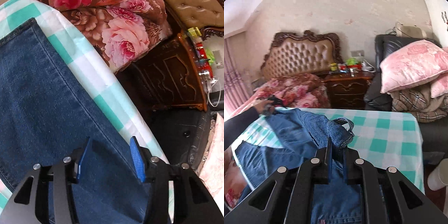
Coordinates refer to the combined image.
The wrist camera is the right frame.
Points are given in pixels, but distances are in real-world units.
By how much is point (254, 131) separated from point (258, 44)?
2416 millimetres

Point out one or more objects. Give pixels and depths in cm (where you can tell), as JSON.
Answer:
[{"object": "pants", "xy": [339, 131]}, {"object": "floral blanket", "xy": [294, 93], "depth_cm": 115.3}, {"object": "dark wooden nightstand", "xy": [349, 89], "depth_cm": 116.6}, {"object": "white cup", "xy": [444, 174]}]

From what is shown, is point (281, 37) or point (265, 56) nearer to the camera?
point (281, 37)

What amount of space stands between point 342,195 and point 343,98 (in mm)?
1111

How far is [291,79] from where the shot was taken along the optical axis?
1555 mm

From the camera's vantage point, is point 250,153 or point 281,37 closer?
point 250,153

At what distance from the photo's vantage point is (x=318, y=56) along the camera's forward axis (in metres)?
1.419

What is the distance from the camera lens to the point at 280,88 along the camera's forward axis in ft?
4.991

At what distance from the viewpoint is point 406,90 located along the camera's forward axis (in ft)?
1.806

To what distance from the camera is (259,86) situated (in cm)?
233.4

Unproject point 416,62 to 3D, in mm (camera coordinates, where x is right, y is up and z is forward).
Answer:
(467, 287, 428)

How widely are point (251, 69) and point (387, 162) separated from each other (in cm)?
364.7

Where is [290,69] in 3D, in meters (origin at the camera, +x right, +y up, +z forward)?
(-0.871, 0.819, 1.775)

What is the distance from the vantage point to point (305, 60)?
153.9cm

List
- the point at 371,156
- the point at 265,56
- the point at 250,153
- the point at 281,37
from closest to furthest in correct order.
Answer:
the point at 371,156 < the point at 250,153 < the point at 281,37 < the point at 265,56

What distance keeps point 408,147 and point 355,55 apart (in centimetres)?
136.2

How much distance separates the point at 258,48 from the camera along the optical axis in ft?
5.692

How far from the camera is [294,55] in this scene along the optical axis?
5.080 feet
